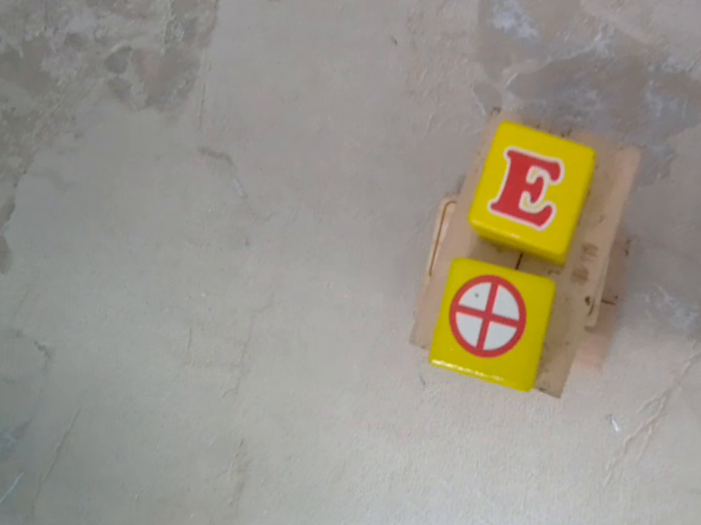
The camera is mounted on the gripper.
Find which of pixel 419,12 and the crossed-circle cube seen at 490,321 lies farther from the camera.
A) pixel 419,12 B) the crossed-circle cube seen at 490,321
A)
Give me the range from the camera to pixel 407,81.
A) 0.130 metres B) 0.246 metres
B)
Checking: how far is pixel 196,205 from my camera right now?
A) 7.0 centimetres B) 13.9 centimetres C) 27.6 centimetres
C)
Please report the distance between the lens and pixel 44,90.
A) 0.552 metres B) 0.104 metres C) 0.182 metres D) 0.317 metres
D)
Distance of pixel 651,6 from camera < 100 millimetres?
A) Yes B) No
B)
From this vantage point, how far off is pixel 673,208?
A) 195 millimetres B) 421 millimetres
A)
